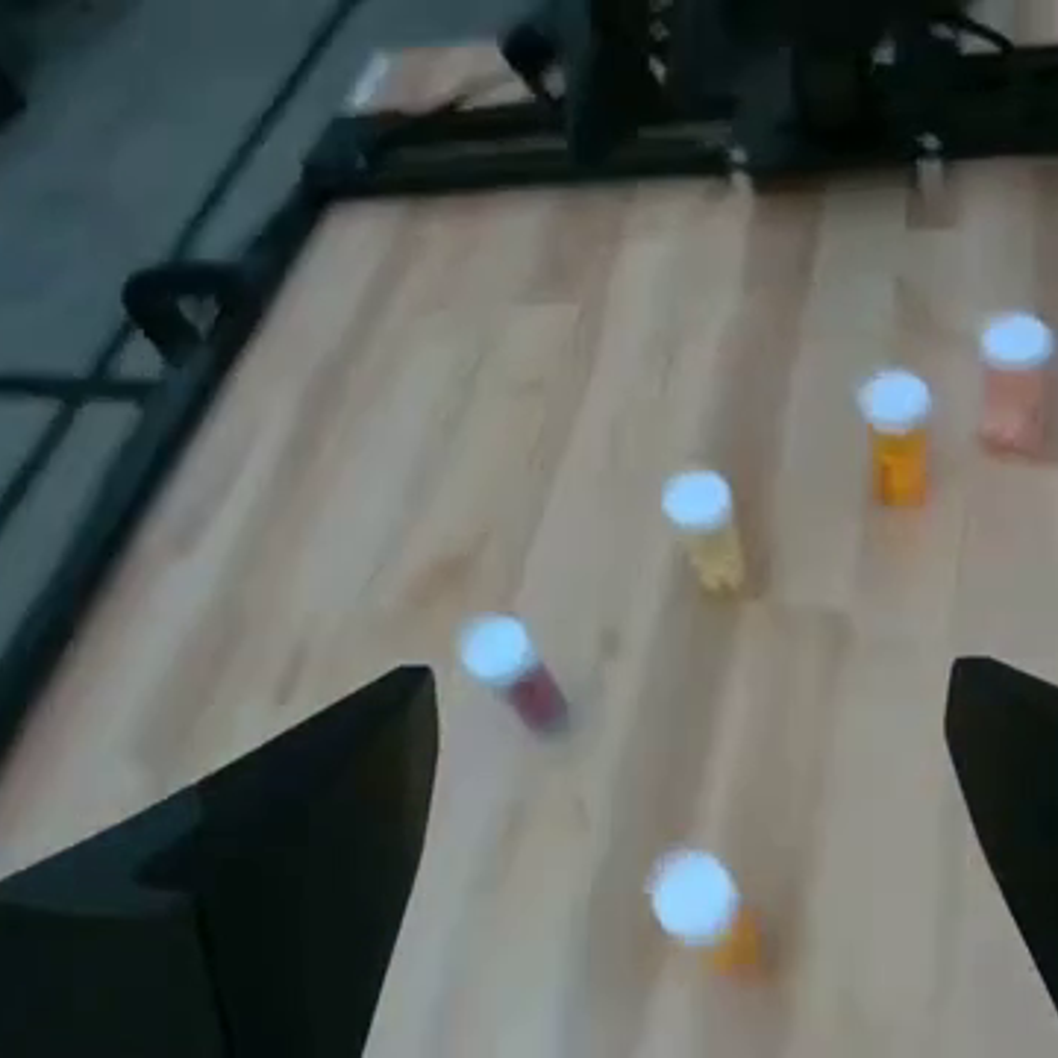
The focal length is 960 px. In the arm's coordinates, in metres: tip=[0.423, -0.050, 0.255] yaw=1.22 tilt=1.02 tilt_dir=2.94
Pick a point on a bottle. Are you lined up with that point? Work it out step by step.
Bottle: at (697, 900)
Going straight down, the gripper lands: below the image
Error right in the image ≈ -0.029 m
Error up in the image ≈ 0.038 m
Image right, in the arm's axes = (cos(yaw), sin(yaw)) = (cos(1.22), sin(1.22)) = (0.344, 0.939)
Image up, in the arm's axes = (-sin(yaw), cos(yaw)) = (-0.939, 0.344)
Move = error right · image right + error up · image up = -0.029 · (0.344, 0.939) + 0.038 · (-0.939, 0.344) = (-0.046, -0.014) m
Goal = tip + move = (0.423, -0.050) + (-0.046, -0.014) = (0.377, -0.064) m
Length of the move = √((-0.046)² + (-0.014)²) = 0.048 m
Lined up (within 0.02 m)? 0.048 ≥ 0.02, so no
